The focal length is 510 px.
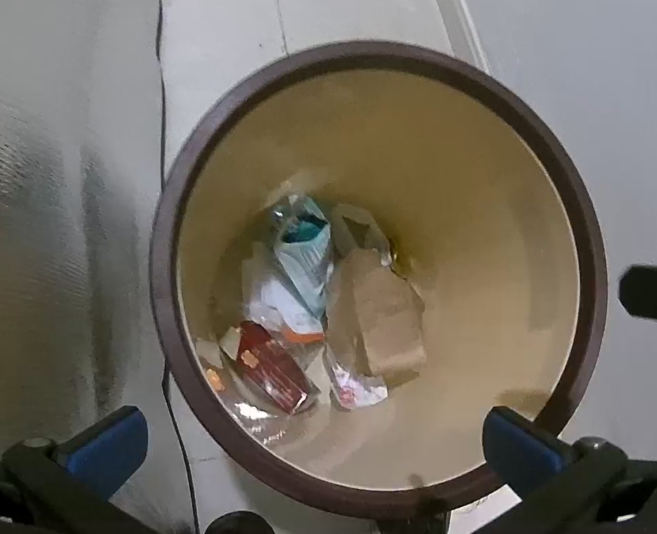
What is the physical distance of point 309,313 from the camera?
0.445m

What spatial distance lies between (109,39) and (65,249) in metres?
0.249

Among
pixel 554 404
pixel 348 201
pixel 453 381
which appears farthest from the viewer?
pixel 348 201

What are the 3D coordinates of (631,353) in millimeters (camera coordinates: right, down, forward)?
(401, 108, 577)

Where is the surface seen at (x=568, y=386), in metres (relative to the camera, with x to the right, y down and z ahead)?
(0.134, 0.065, 0.255)

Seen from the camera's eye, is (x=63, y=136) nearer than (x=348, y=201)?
Yes

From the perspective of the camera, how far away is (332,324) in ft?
1.429

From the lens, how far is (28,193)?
0.747 ft

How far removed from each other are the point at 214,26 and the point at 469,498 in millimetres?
809

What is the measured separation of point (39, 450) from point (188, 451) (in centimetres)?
63.4

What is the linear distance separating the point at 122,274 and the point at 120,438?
0.341m

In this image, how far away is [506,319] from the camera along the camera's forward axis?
34.0cm

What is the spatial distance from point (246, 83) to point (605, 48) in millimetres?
513

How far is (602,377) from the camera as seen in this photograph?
63.7cm

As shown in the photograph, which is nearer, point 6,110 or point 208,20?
point 6,110

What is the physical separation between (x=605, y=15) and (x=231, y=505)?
830mm

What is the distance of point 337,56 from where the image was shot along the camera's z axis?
0.247 metres

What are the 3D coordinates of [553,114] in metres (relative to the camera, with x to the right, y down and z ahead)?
(0.324, -0.221, 0.657)

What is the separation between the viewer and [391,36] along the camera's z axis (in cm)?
84.9

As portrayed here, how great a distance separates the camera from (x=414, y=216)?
1.413ft

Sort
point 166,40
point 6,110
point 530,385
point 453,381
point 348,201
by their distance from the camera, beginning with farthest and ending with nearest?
point 166,40 → point 348,201 → point 453,381 → point 530,385 → point 6,110

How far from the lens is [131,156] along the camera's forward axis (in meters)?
0.503

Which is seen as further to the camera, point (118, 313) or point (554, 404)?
point (118, 313)
